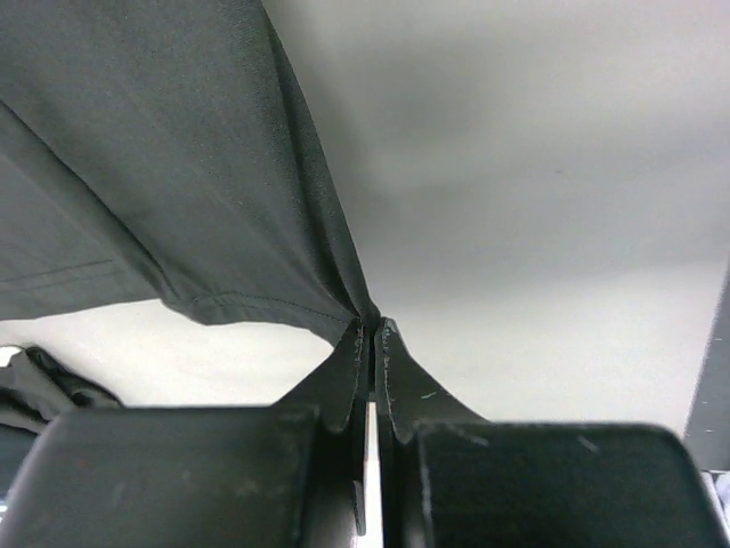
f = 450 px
Operator: Point (x=188, y=403) is how far from point (x=689, y=440) (meters)?
Robot: 0.312 metres
Operator: Which has the larger distance to the camera, point (x=188, y=403) or point (x=412, y=75)?
Robot: point (x=188, y=403)
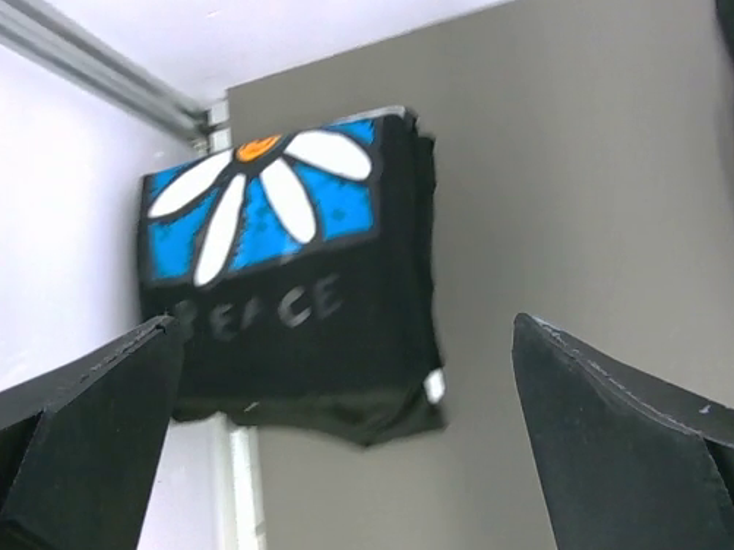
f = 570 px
Operator: Point (x=619, y=22) is how far from point (x=436, y=158) (meters)?
Robot: 0.165 metres
Operator: Which has the larger distance to the camera, point (x=589, y=394) or point (x=217, y=268)?
Robot: point (x=217, y=268)
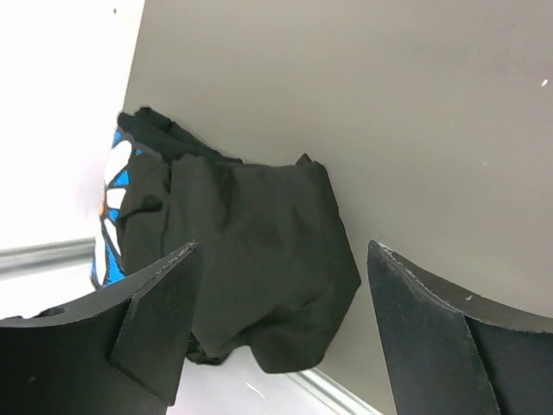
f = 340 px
Operator: Point (x=197, y=261) is how far from point (x=433, y=153) (meters)?
Robot: 0.223 metres
Operator: Which has the larger distance to the camera, point (x=197, y=261) or point (x=195, y=328)?
Robot: point (x=195, y=328)
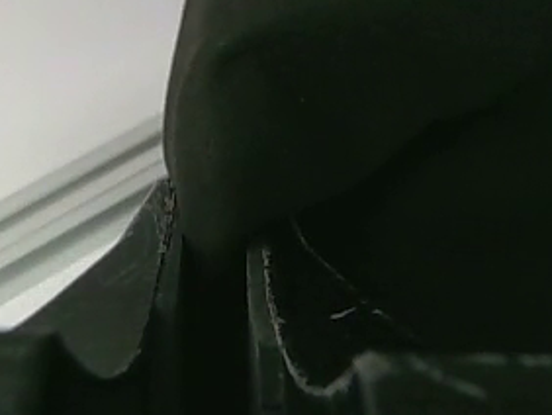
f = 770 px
Operator: Point (x=543, y=145) is how far from point (x=157, y=161) (meters)?
Robot: 0.244 metres
Operator: Which has the larger distance to the camera, point (x=132, y=71) or point (x=339, y=106)?
Robot: point (x=132, y=71)
